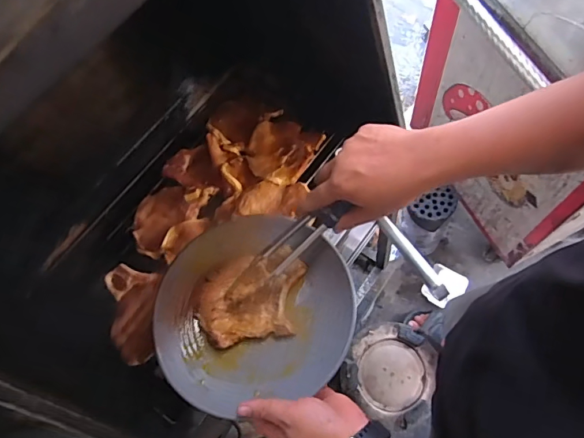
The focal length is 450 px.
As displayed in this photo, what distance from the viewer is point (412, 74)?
2075 millimetres

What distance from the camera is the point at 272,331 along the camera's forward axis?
1.807ft

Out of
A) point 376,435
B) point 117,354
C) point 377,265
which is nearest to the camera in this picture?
point 376,435

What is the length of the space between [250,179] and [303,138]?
0.12 metres

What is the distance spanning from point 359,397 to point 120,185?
0.80m

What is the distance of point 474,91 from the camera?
1071mm

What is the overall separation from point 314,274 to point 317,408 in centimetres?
16.5

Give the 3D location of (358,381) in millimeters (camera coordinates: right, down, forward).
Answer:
(183, 444, 1202)

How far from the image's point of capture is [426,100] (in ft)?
4.43

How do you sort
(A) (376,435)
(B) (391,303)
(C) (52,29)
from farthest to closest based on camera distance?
(B) (391,303) → (A) (376,435) → (C) (52,29)

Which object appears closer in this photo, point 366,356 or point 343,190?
point 343,190

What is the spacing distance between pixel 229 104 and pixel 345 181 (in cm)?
48.0

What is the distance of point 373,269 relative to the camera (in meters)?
1.42

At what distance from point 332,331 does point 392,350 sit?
29.48 inches

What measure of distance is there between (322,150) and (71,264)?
46.5 cm

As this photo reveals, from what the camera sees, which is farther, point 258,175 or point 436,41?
point 436,41

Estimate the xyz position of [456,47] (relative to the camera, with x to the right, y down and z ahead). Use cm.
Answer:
(39.8, -41.7, 105.3)

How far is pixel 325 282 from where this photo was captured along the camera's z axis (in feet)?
1.87

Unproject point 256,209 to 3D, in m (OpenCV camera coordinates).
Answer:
(-0.057, -0.016, 0.750)

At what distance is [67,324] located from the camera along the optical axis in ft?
2.33

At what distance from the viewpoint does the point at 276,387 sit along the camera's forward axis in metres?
0.53

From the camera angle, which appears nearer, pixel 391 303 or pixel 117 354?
pixel 117 354

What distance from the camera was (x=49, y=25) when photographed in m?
0.23
